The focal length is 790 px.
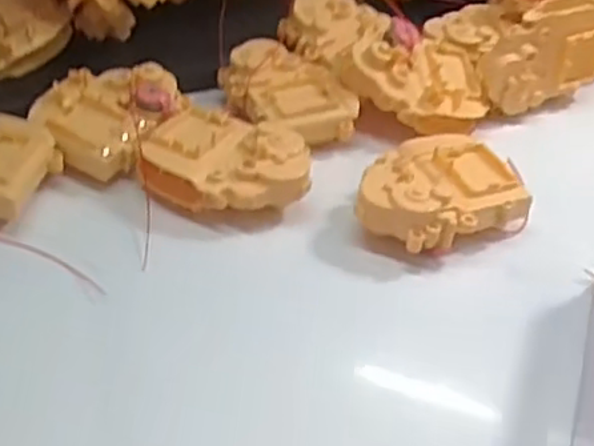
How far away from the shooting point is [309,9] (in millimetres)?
550

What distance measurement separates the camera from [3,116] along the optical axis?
463 millimetres

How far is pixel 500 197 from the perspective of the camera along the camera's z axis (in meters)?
0.445

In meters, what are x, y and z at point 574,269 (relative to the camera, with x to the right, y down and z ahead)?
(0.152, 0.026, 0.438)

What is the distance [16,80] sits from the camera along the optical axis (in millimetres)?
532

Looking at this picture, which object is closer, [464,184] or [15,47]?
[464,184]

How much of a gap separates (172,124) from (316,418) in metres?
0.199

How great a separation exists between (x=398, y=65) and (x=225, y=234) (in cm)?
16.4

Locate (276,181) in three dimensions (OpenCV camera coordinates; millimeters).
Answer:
(-12, -23, 438)

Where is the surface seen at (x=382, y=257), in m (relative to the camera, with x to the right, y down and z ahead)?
(0.048, 0.019, 0.445)

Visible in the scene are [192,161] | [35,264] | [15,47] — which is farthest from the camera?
[15,47]

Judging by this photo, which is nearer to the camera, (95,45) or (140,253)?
(140,253)

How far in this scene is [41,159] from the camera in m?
0.447

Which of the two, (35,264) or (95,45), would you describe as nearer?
(35,264)

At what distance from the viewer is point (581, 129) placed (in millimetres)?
562

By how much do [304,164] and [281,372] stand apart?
12.5 cm

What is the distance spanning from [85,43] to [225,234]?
197 mm

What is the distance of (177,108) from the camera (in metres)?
0.488

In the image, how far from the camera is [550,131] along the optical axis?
1.835ft

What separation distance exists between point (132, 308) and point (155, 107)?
0.463 ft

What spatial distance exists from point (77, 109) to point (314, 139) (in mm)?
147

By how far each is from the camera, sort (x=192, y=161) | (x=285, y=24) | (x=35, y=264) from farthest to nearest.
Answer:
(x=285, y=24) → (x=192, y=161) → (x=35, y=264)

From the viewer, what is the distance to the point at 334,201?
47.3 cm
